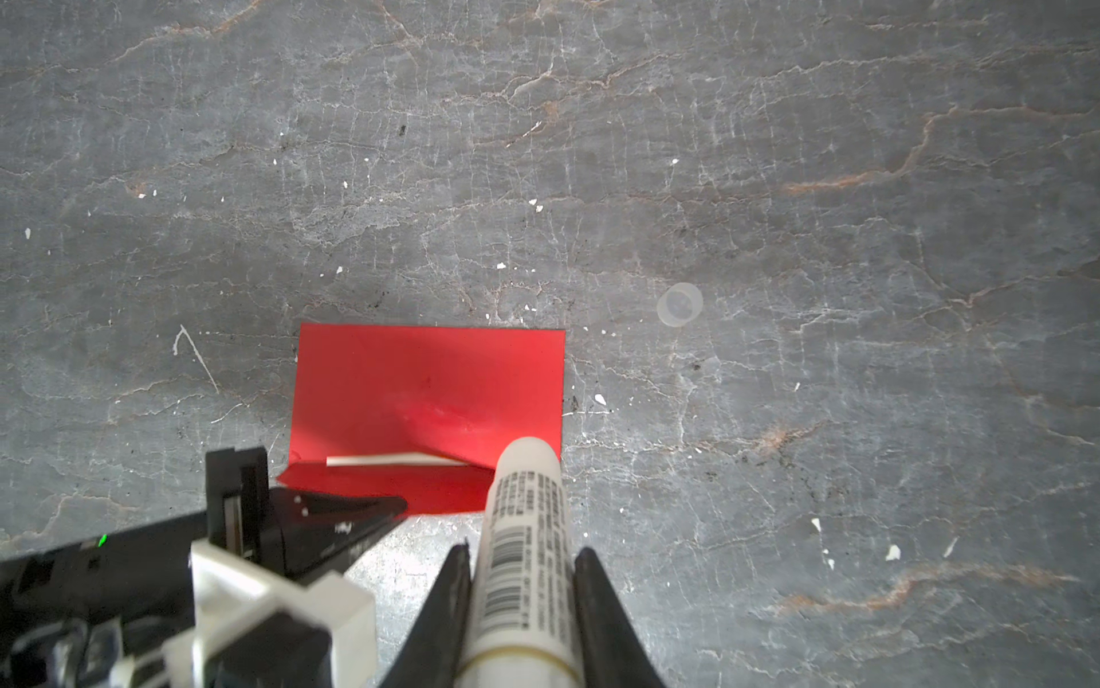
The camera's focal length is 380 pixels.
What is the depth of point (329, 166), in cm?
33.3
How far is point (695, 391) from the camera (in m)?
0.28
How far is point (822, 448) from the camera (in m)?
0.26
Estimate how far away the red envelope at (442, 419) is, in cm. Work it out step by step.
Actual size ≈ 21.9 cm
Edge pixels: (292, 416), (561, 423)
Size in pixels = √((561 − 292)² + (423 − 416)²) = 269 px
Distance = focal length × actual size ÷ size in pixels = 380 × 21.9 ÷ 269 = 30.9 cm
